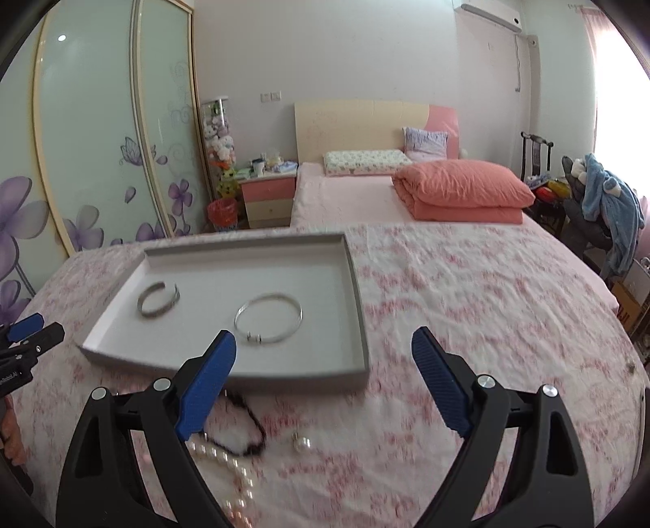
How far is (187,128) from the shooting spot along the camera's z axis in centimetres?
164.8

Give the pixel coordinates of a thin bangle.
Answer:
(269, 319)

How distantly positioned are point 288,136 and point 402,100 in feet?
3.52

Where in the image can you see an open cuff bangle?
(159,299)

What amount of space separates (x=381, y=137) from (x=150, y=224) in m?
1.90

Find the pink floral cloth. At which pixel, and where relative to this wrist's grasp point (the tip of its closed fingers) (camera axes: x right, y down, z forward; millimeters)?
[488,305], offset (189, 12, 116)

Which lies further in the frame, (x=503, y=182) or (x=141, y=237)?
(x=141, y=237)

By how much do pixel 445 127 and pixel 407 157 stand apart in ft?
1.85

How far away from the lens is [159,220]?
1.40m

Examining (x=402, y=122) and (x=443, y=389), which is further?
(x=402, y=122)

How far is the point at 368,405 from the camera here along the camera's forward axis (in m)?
0.17

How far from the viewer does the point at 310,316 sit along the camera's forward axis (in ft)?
0.83

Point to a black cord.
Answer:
(248, 427)

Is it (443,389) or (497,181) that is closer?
(443,389)

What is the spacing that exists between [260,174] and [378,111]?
1130 mm

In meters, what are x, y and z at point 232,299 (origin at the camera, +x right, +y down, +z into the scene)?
(-0.107, 0.042, 0.278)

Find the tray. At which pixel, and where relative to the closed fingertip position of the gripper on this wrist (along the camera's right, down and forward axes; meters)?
(358, 309), offset (0.030, 0.005, 0.097)

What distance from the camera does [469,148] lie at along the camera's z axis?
6.624ft

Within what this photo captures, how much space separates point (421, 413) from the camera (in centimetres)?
15.8

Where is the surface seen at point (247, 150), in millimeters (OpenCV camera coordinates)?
(-694, -1013, 2019)

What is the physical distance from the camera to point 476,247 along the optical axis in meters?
0.35

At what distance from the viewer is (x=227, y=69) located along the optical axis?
5.143 feet

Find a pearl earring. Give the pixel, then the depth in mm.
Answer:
[302,443], 140 mm
